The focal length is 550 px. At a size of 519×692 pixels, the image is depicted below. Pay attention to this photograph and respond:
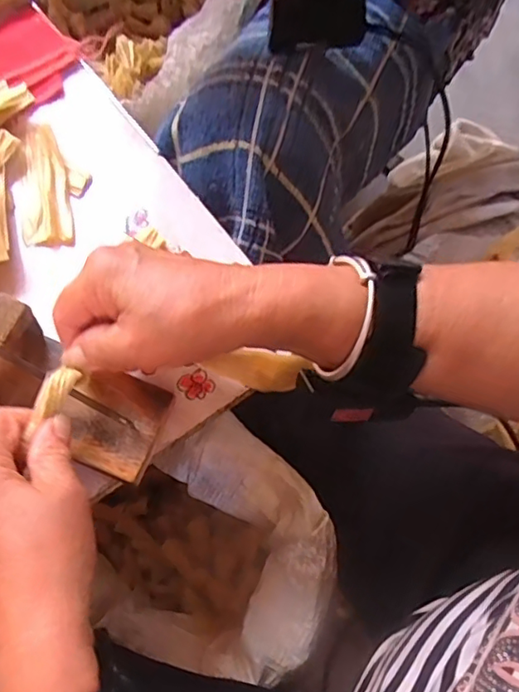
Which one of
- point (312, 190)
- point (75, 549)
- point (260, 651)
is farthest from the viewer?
point (312, 190)

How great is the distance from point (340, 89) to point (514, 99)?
76.7 centimetres

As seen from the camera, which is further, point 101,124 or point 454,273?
point 101,124

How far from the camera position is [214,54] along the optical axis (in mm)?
534

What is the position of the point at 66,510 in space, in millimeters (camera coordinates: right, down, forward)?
(-92, 78, 243)

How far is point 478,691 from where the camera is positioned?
199 millimetres

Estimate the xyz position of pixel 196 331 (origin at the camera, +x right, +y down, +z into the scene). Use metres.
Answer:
(-0.032, -0.003, 0.277)

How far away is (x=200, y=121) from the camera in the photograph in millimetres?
467

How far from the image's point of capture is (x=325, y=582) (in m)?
0.41

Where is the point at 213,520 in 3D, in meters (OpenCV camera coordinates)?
(-0.046, 0.172, 0.510)

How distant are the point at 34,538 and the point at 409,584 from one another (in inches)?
13.95

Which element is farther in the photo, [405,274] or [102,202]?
[102,202]

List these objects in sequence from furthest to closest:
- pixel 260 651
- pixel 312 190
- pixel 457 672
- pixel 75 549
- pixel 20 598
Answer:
pixel 312 190 → pixel 260 651 → pixel 457 672 → pixel 75 549 → pixel 20 598

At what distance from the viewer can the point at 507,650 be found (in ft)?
0.67

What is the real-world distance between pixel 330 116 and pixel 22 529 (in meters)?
0.41

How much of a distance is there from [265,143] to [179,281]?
0.21 m

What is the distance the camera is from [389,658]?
1.101 feet

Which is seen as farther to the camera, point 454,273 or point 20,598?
point 454,273

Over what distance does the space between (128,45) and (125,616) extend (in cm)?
52.1

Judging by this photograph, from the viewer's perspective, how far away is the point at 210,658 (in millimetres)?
409

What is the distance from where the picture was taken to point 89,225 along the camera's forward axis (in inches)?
15.67

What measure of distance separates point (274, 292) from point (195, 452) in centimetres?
19.3

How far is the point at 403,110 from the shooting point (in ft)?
2.04
